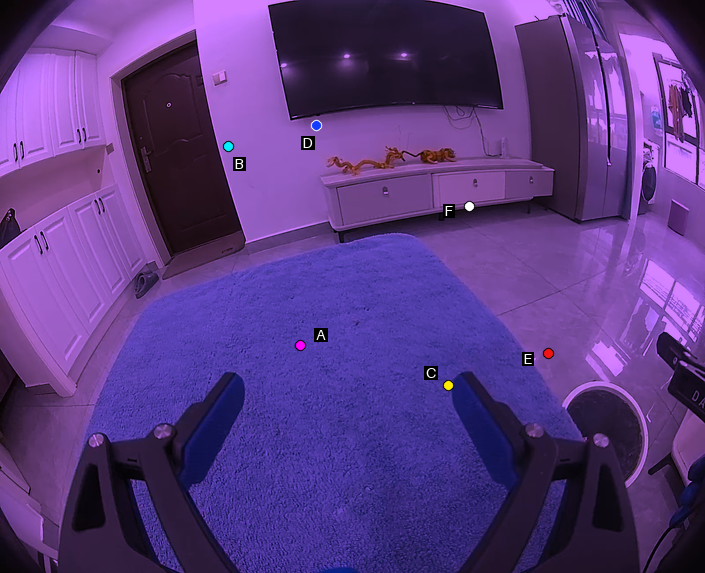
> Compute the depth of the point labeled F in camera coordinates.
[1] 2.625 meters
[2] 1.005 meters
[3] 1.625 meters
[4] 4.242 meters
3
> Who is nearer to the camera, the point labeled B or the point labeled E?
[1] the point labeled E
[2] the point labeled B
1
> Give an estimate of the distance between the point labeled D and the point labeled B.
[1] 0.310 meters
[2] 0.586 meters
2
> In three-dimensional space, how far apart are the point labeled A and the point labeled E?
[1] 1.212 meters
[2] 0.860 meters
2
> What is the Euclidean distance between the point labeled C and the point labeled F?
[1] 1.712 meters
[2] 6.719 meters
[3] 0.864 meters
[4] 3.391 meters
1
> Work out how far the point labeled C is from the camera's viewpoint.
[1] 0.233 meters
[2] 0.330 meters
1
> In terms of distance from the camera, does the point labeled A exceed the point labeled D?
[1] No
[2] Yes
1
